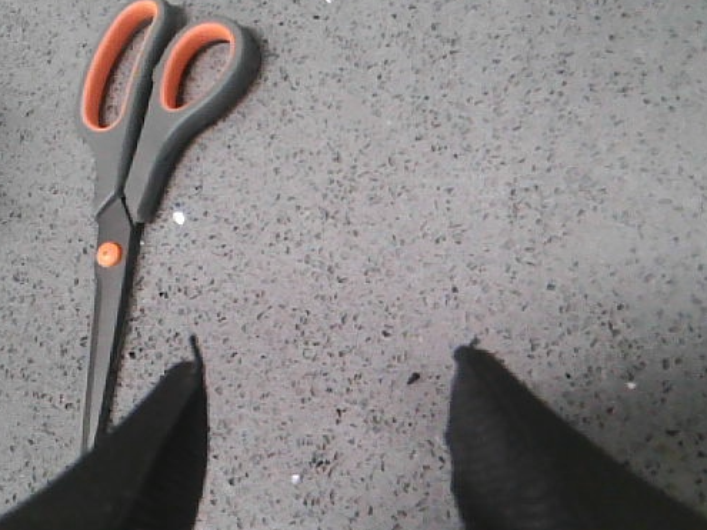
left/right shift for the scissors seen at (137, 149): 7.7 cm to the left
the scissors seen at (137, 149) ahead of fingertips along the tool axis: 17.8 cm
